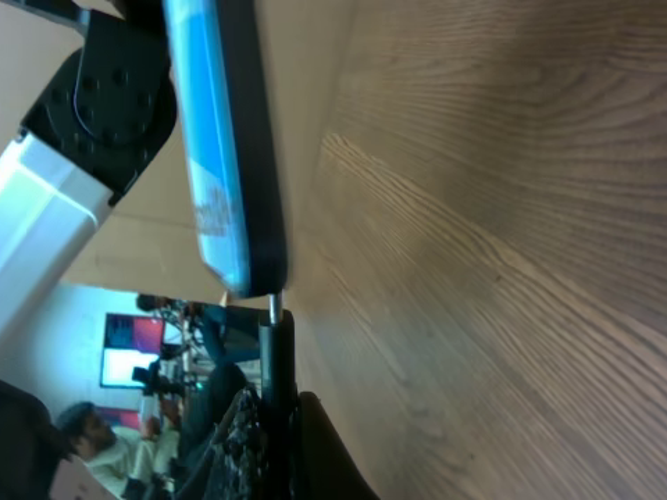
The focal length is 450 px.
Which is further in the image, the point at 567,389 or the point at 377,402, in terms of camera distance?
the point at 377,402

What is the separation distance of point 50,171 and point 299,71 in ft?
2.056

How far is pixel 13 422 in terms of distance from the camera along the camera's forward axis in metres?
0.276

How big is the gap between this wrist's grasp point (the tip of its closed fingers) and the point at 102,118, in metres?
0.174

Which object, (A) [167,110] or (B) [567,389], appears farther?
(B) [567,389]

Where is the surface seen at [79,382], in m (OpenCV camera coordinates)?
(-1.892, 0.991, 3.184)

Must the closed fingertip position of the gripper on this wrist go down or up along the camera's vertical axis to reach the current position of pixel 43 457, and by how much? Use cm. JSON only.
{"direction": "down", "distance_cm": 10.2}

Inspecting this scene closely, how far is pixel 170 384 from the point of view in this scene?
8.567 ft

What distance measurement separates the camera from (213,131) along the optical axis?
0.063 meters

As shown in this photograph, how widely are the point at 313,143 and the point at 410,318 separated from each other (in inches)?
18.61

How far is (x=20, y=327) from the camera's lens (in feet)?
0.761

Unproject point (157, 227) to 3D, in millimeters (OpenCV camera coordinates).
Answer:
(-317, -41, 783)

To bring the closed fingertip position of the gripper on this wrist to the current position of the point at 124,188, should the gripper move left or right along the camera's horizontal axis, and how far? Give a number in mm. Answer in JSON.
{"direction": "left", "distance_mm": 96}

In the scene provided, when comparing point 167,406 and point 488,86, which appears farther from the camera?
point 167,406

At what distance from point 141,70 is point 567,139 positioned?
0.264 metres

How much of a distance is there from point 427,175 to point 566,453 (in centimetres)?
27.0

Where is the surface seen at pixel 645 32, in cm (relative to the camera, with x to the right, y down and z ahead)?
(17.4, -12.2, 27.0)

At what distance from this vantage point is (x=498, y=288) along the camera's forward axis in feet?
1.137

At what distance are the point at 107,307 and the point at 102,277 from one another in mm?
2666

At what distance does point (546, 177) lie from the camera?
1.047 feet

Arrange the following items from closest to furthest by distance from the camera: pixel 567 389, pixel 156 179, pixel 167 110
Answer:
pixel 167 110, pixel 567 389, pixel 156 179

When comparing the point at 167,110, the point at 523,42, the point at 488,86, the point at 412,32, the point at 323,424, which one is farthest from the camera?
the point at 412,32

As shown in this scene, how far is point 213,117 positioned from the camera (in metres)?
0.062

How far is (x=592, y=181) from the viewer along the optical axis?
11.26 inches

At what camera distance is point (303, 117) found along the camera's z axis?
0.804 metres

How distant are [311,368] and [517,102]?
18.61 inches

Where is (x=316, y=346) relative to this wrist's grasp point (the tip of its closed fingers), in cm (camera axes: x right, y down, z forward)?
(-1.8, 11.1, 58.9)
